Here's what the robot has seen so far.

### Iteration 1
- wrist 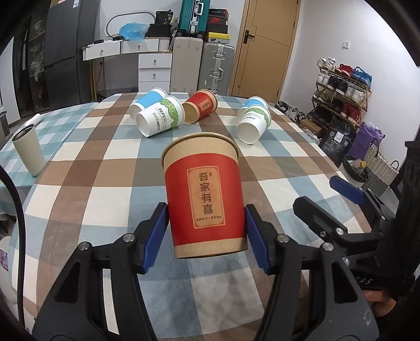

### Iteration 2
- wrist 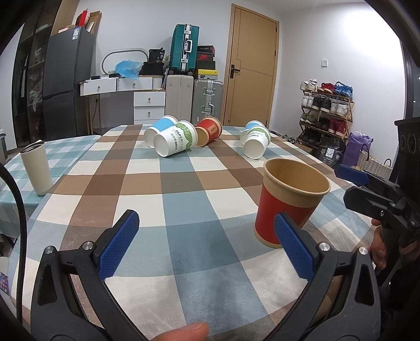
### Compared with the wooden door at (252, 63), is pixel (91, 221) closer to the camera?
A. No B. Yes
B.

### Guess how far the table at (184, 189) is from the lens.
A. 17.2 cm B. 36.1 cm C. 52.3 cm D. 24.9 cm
D.

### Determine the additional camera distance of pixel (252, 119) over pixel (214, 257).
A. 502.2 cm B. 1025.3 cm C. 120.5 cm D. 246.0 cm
D.

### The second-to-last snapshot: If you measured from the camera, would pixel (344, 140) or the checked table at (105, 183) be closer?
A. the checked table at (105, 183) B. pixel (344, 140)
A.

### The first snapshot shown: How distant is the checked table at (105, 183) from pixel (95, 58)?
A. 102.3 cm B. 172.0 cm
B.

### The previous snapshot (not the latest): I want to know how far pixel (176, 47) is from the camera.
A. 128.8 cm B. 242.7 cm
A.

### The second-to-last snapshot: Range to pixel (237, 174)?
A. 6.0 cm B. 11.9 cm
B.

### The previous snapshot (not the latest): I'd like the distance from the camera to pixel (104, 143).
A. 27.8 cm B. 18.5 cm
A.

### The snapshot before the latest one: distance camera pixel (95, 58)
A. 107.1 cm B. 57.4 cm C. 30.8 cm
A.

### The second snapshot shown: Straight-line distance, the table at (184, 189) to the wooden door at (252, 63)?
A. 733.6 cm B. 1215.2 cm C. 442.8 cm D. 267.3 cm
D.

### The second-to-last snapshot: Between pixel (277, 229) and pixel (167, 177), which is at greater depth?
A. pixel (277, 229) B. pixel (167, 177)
A.

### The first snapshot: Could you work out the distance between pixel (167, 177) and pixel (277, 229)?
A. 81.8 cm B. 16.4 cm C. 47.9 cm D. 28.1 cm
B.

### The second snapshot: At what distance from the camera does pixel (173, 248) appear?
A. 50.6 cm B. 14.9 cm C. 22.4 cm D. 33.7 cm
B.

